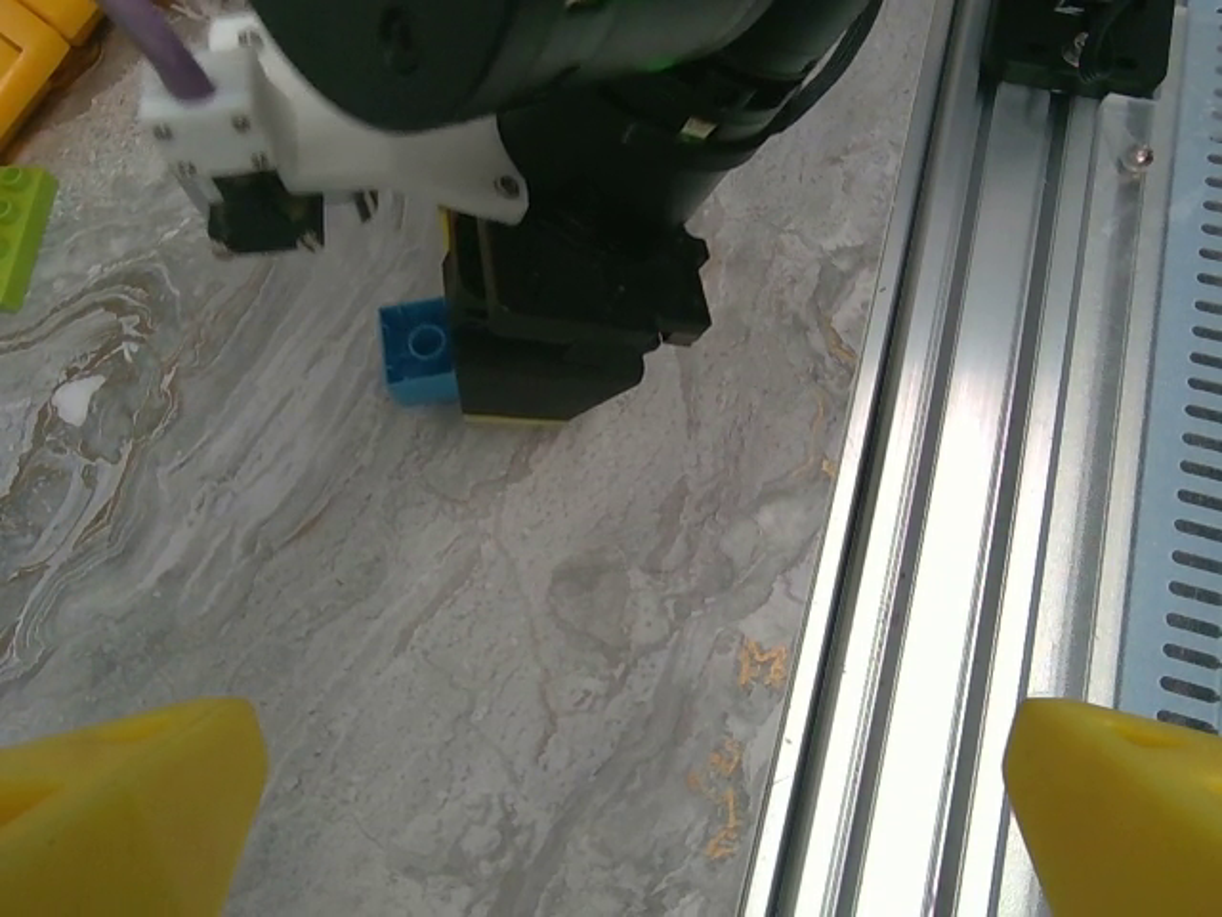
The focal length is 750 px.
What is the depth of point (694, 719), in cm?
25.0
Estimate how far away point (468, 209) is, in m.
0.171
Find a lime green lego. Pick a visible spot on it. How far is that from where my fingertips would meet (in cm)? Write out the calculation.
Where the fingertips would meet: pixel (630, 741), depth ≈ 9.3 cm
Lime green lego: pixel (20, 256), depth ≈ 30.4 cm
Forward = object depth - fingertip depth = 30.4 - 9.3 = 21.1 cm
Right of the fingertips ≈ -24.8 cm
Down from the fingertips ≈ -11.8 cm
Total distance = √(forward² + right² + down²) = √(21.1² + (-24.8)² + (-11.8)²) = 34.6 cm
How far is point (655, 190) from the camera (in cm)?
17.2
